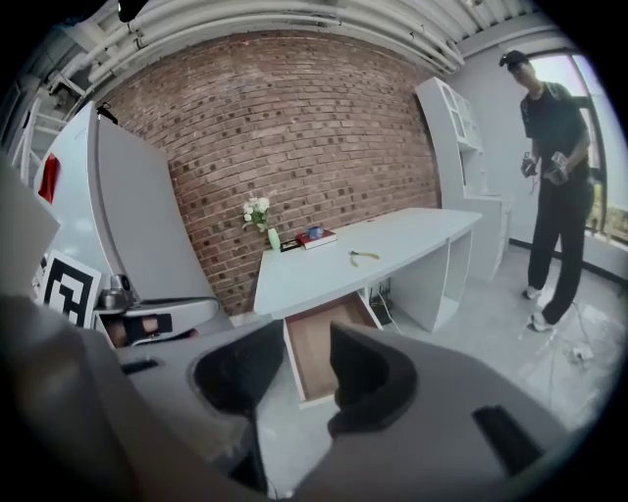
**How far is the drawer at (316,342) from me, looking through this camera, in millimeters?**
Maybe 494 mm.

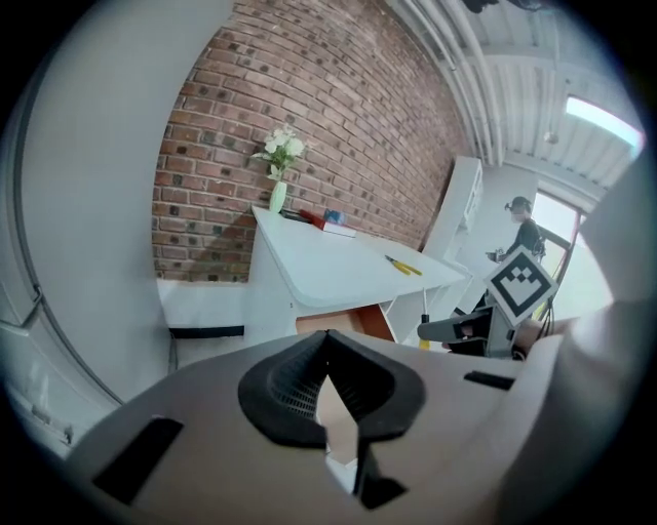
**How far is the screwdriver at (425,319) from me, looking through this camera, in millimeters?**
Maybe 216 mm.

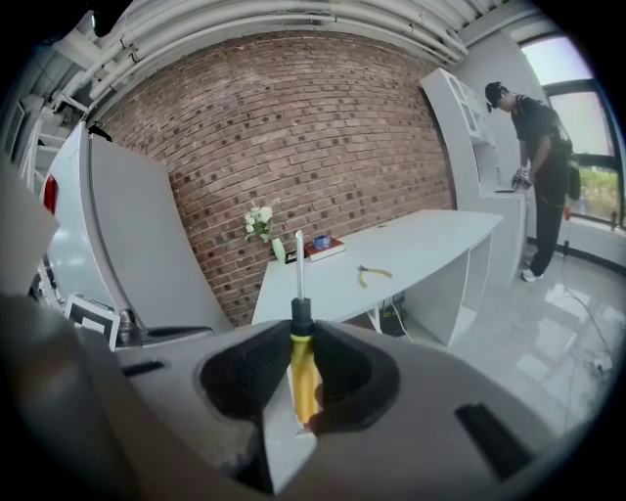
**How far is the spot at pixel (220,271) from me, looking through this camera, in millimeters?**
Maybe 817 mm.

